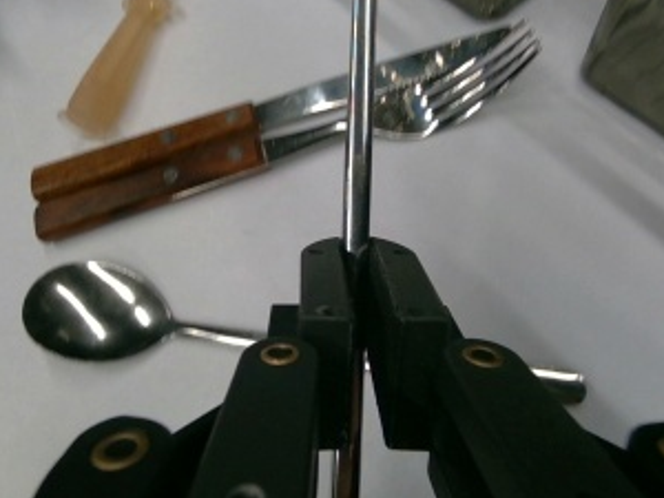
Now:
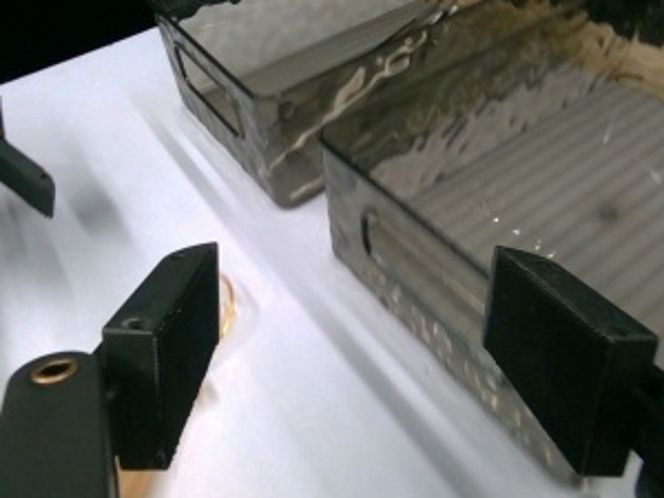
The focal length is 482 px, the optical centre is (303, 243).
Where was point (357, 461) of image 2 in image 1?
[305, 37]
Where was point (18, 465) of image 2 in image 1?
on the gripper
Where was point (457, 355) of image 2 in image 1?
out of view
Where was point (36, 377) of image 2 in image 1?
on the gripper
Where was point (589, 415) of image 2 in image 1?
on the gripper
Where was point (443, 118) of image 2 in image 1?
out of view
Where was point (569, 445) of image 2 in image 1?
on the gripper
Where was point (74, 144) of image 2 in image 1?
out of view
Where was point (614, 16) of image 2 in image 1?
out of view
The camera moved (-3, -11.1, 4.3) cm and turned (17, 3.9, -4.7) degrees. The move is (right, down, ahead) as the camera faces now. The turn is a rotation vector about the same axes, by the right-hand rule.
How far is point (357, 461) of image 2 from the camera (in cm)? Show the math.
Same point in image 1: (305, 37)
Lens distortion: small
With the camera's turn undone = (305, 37) rotated by (-17, -3.9, 4.7) degrees = (283, 190)
Shift in y = 190 - 461 = -271 px
Pixels from centre = 190 - 243 = -53 px
Depth = (focal length · move down - pixels from centre · move ahead) / shift = (482 · (-11.1) - (-53) · 4.3) / (-271) = (-5350.2 - (-227.9)) / (-271) = -5122.3 / (-271) = 18.9 cm
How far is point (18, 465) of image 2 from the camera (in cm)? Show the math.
Same point in image 1: it moves with the camera, so can't triangulate
Depth by eye ≈ 4.9 cm
